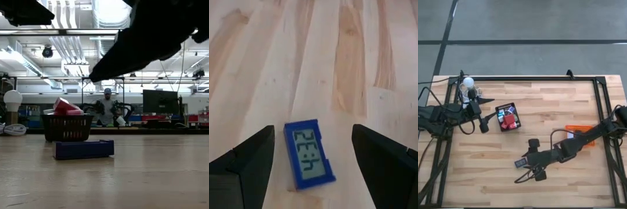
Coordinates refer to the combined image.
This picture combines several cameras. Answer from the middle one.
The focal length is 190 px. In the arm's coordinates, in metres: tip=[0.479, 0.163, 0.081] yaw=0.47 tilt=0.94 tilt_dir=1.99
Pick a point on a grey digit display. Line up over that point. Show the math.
Grey digit display: pixel (310, 160)
Spot straight below the gripper: (306, 169)
Offset right in the picture ≈ 0.003 m
Offset up in the picture ≈ 0.008 m
Picture right, in the arm's axes = (cos(yaw), sin(yaw)) = (cos(0.47), sin(0.47)) = (0.892, 0.453)
Picture up, in the arm's axes = (-sin(yaw), cos(yaw)) = (-0.453, 0.892)
Move = offset right × picture right + offset up × picture up = 0.003 × (0.892, 0.453) + 0.008 × (-0.453, 0.892) = (-0.001, 0.008) m
Target = tip + move = (0.479, 0.163) + (-0.001, 0.008) = (0.478, 0.171) m
Distance to move = √((-0.001)² + 0.008²) = 0.008 m
Lined up before moving (within 0.02 m)? 0.008 < 0.02, so yes
